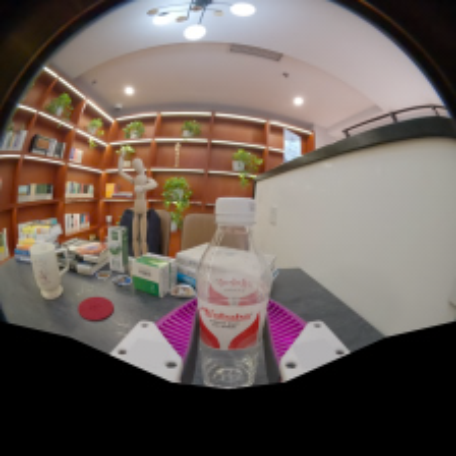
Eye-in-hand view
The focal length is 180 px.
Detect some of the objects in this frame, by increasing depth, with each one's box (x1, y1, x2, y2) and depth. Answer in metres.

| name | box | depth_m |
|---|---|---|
| red round coaster | [79, 297, 114, 322] | 0.253 |
| green and white box | [130, 254, 175, 297] | 0.357 |
| wooden mannequin figure | [118, 153, 157, 256] | 0.418 |
| green and white box | [108, 226, 128, 273] | 0.430 |
| brown chair | [181, 214, 216, 250] | 1.021 |
| brown chair | [155, 210, 171, 256] | 1.069 |
| green potted plant | [88, 118, 104, 149] | 1.549 |
| green potted plant | [122, 120, 145, 138] | 1.961 |
| green potted plant | [116, 145, 136, 167] | 2.026 |
| green potted plant | [181, 120, 202, 136] | 2.076 |
| book | [106, 183, 118, 197] | 2.104 |
| green potted plant | [163, 177, 193, 232] | 2.148 |
| green potted plant | [232, 149, 263, 187] | 2.200 |

